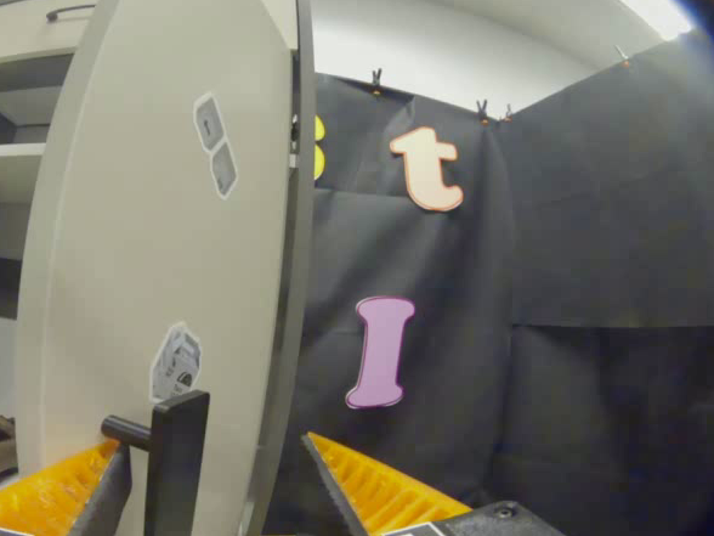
Note to self: check how much farther pixel (268, 237) is from the camera than pixel (40, 343). No need to be exact. Tell me briefly. Answer: 8 inches farther.
Note to self: check how much farther pixel (386, 231) is from the camera than pixel (60, 40). No need to be exact. Tell me briefly. Answer: 26 inches farther.
Note to self: check how much farther pixel (302, 0) is from the camera than pixel (296, 247). No need to be exact. Tell me briefly. Answer: 2 inches farther.
How far off is pixel (277, 191) from whoever took this picture? No need to be exact. Tell me briefly. Answer: About 12 inches from the camera.
